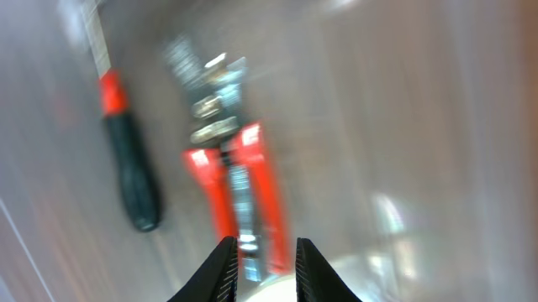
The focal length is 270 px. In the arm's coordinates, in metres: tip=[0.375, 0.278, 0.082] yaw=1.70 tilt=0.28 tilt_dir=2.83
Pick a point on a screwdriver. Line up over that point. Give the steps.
Screwdriver: pixel (137, 179)
Where the gripper would land: (251, 181)
Gap right in the picture ≈ -0.069 m
Gap up in the picture ≈ 0.003 m
Picture right, in the arm's axes = (cos(yaw), sin(yaw)) = (cos(1.70), sin(1.70)) = (-0.129, 0.992)
Picture up, in the arm's axes = (-sin(yaw), cos(yaw)) = (-0.992, -0.129)
Move = gap right · picture right + gap up · picture up = -0.069 · (-0.129, 0.992) + 0.003 · (-0.992, -0.129) = (0.006, -0.069) m
Target = tip + move = (0.375, 0.278) + (0.006, -0.069) = (0.381, 0.209) m
Distance to move = √(0.006² + (-0.069)²) = 0.069 m
Lined up already (within 0.02 m)? 0.069 ≥ 0.02, so no
